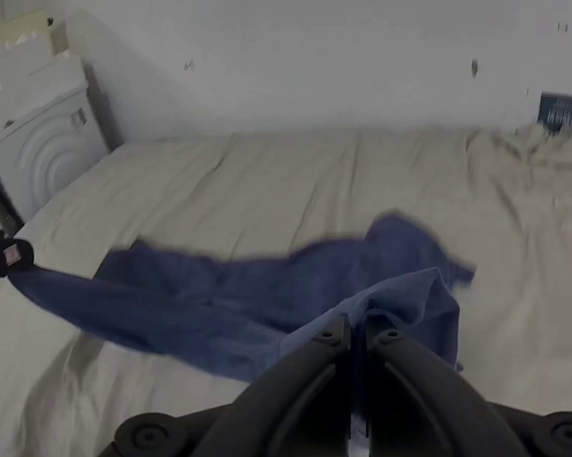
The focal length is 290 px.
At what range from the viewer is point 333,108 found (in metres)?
0.868

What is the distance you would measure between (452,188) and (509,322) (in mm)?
296

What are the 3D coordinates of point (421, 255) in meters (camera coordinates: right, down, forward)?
(0.178, 0.039, 0.358)

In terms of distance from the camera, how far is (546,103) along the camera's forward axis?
55.9cm

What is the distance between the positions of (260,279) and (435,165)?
1.422ft

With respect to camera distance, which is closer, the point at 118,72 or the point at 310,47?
the point at 310,47

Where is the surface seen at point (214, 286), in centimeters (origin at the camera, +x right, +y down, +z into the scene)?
(-10.8, 8.5, 42.6)

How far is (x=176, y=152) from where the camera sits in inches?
37.22

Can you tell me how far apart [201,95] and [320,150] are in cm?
60.8

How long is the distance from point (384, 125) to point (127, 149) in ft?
3.413

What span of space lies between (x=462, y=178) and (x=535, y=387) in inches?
16.48

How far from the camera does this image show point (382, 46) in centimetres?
68.0

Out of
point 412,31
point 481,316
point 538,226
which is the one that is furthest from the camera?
point 412,31

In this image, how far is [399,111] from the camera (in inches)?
31.02

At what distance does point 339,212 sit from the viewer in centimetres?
50.2

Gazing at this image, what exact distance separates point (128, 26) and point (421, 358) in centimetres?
143.6

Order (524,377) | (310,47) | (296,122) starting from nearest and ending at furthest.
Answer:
(524,377)
(310,47)
(296,122)

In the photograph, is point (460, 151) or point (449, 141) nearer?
point (460, 151)

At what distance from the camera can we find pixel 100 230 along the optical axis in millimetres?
649

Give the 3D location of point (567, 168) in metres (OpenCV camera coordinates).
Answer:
(0.614, -0.120, 0.424)

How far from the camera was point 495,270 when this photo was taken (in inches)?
12.74

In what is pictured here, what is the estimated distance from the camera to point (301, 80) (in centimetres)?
84.7

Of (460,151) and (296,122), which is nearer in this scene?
(460,151)
